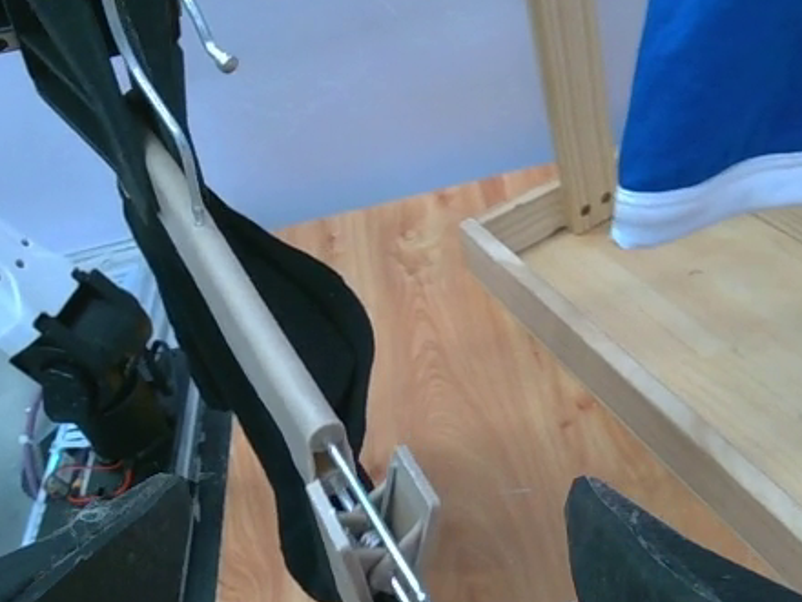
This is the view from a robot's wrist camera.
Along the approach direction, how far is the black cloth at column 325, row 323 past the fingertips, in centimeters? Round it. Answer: 12
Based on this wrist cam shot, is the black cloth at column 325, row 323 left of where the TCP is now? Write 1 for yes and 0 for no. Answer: 1
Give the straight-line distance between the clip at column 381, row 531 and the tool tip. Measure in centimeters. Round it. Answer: 2
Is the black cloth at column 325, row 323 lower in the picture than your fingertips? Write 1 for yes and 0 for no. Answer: 0
